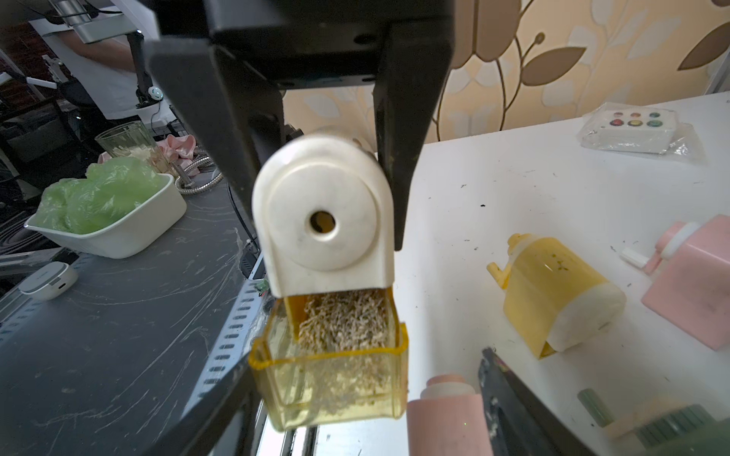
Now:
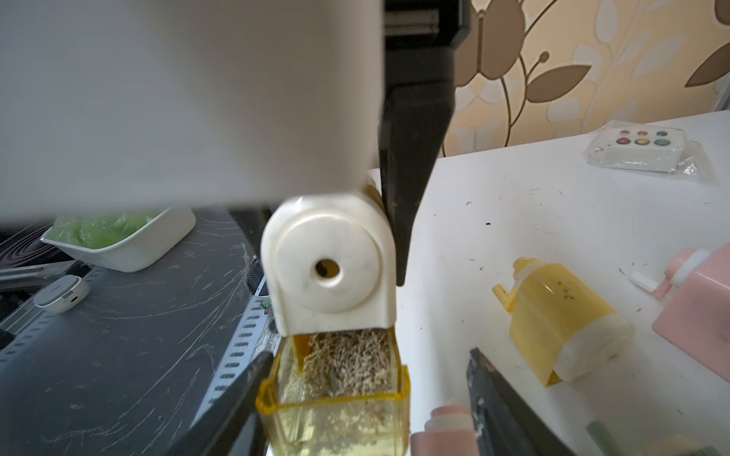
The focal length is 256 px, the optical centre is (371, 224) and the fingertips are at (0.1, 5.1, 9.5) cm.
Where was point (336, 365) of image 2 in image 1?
[333, 329]
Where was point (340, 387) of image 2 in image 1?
[337, 350]
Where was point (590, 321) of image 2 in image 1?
[583, 291]
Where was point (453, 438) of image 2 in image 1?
[448, 404]
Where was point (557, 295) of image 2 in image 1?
[551, 267]
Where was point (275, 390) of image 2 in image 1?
[268, 347]
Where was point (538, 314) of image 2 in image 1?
[532, 287]
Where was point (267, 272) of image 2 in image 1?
[259, 229]
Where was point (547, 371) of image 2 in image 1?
[540, 344]
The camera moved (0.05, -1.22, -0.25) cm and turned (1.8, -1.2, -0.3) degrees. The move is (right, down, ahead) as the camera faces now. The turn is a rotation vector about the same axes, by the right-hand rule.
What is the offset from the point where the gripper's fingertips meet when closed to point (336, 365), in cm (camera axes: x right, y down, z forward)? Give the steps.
Same point in image 1: (333, 329)
Lens distortion: small, but non-square pixels can throw off triangulation
Depth ≈ 9.8 cm
Right of the camera ≈ -1.3 cm
Down from the camera ≈ 5.0 cm
From the fingertips = (right, down, depth) - fingertips = (-1.3, 5.0, 9.8) - (0.1, 5.1, 9.5) = (-1.4, -0.1, 0.3) cm
If I closed now, would that point be between the fingertips? yes
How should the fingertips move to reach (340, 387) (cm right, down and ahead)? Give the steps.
Same point in image 1: (337, 350)
Lens distortion: small, but non-square pixels can throw off triangulation
Depth ≈ 9.5 cm
Right of the camera ≈ -1.1 cm
Down from the camera ≈ 5.7 cm
From the fingertips = (right, down, depth) - fingertips = (-1.1, 5.7, 9.5) - (0.1, 5.1, 9.5) = (-1.2, 0.6, 0.0) cm
If I closed now, would that point be between the fingertips? yes
